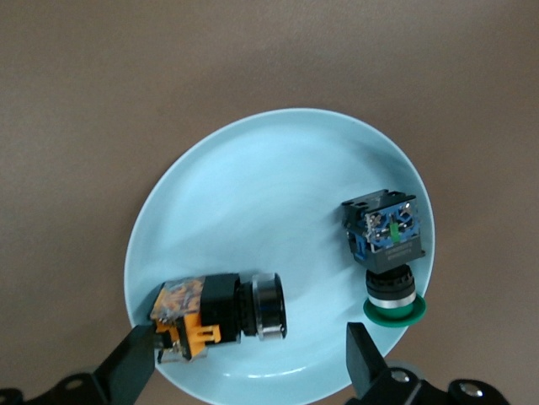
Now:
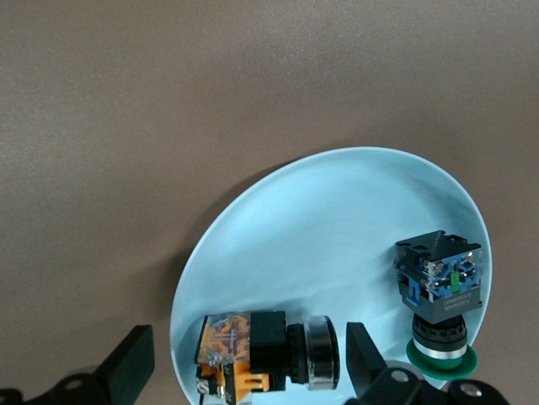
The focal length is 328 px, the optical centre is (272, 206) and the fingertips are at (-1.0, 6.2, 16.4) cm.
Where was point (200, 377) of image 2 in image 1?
[155, 334]
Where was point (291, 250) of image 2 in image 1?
[239, 214]
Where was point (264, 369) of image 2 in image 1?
[214, 321]
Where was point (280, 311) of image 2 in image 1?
[234, 273]
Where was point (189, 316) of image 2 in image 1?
[148, 282]
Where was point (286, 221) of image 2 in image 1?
[231, 187]
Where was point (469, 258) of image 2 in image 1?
[406, 209]
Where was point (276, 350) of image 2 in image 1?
[225, 304]
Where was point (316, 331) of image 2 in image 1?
[263, 285]
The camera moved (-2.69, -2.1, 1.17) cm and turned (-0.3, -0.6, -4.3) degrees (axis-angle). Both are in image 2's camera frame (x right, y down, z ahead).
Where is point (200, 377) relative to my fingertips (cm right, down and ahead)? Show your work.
In image 1: (155, 334)
Lens distortion: small
With the camera's turn undone = (155, 334) rotated by (0.3, 0.6, 4.3) degrees = (150, 323)
Shift in y = 323 - 377 = -54 px
Pixels from centre = 323 - 206 = 117 px
Depth = (focal length · move down - pixels from centre · move ahead) / shift = (328 · (-2.1) - 117 · 1.17) / (-54) = (-688.8 - 136.89) / (-54) = -825.69 / (-54) = 15.3 cm
Right of the camera = (x - centre x) · depth / focal length = (200 - 272) · 15.3 / 328 = -3.4 cm
Down from the camera = (y - centre y) · depth / focal length = (377 - 206) · 15.3 / 328 = 8.0 cm
From the fingertips = (right, down, depth) - fingertips = (-3.4, 8.0, 15.3) - (-1.0, 6.2, 16.4) = (-2.4, 1.8, -1.1) cm
Between the fingers? maybe
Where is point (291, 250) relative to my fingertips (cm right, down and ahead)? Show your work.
In image 1: (239, 214)
Lens distortion: small
With the camera's turn undone = (239, 214) rotated by (0.3, 0.6, 4.3) degrees = (242, 210)
Shift in x = 242 - 291 = -49 px
Pixels from centre = 242 - 272 = -30 px
Depth = (focal length · move right - pixels from centre · move ahead) / shift = (328 · (-2.69) - (-30) · 1.17) / (-49) = (-882.32 - (-35.1)) / (-49) = -847.22 / (-49) = 17.3 cm
Right of the camera = (x - centre x) · depth / focal length = (291 - 272) · 17.3 / 328 = 1.0 cm
Down from the camera = (y - centre y) · depth / focal length = (250 - 206) · 17.3 / 328 = 2.3 cm
From the fingertips = (right, down, depth) - fingertips = (1.0, 2.3, 17.3) - (-1.0, 6.2, 16.4) = (2.0, -3.9, 0.9) cm
Between the fingers? no
